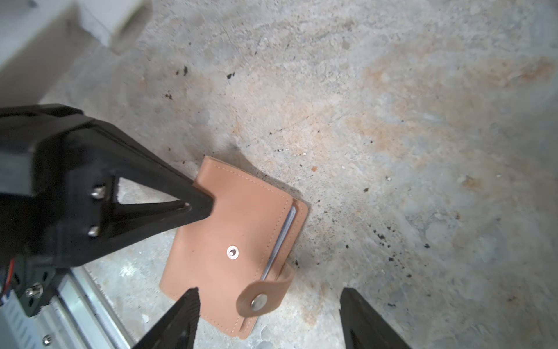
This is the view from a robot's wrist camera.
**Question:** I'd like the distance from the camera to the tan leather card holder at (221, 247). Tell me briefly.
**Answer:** The camera is 141 mm from the tan leather card holder at (221, 247).

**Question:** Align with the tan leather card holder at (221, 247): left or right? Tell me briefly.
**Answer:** Going by the photo, left.

